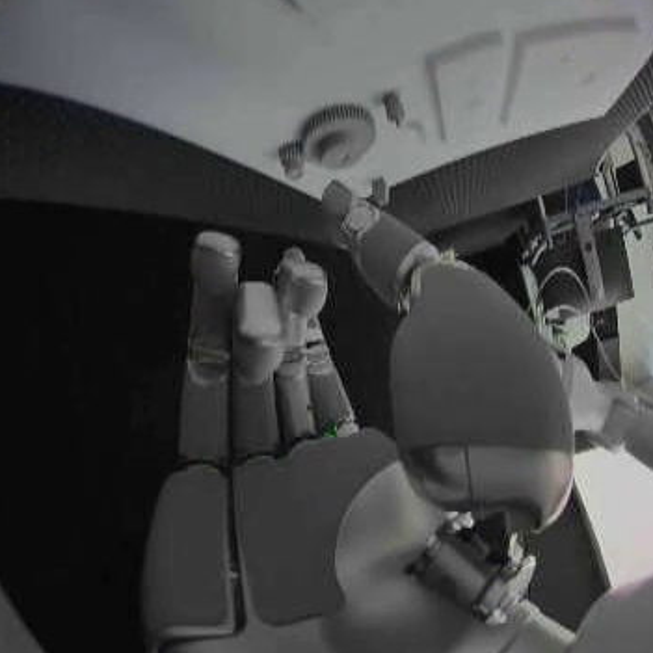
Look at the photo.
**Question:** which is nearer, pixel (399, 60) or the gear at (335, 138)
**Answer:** pixel (399, 60)

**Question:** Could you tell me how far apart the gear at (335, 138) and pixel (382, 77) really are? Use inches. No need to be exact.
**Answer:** 2 inches

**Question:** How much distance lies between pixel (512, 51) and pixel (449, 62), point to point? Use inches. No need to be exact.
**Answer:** 2 inches

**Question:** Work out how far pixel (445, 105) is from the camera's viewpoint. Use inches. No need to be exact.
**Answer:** 6 inches

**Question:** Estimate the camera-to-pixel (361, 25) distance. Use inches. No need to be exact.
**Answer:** 4 inches

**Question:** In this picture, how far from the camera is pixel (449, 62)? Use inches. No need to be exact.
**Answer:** 4 inches

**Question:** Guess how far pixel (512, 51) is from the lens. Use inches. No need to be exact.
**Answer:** 4 inches

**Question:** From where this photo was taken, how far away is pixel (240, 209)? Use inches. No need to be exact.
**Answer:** 11 inches

